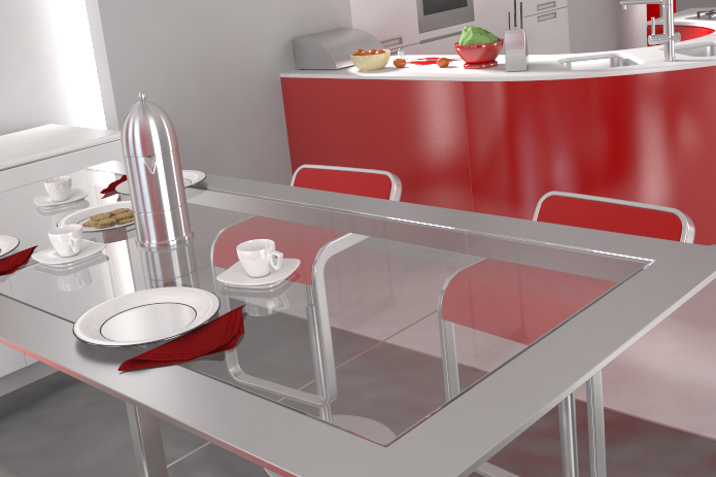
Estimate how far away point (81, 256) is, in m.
1.703
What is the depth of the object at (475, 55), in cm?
429.5
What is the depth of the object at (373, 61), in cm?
465.0
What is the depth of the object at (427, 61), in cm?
469.1
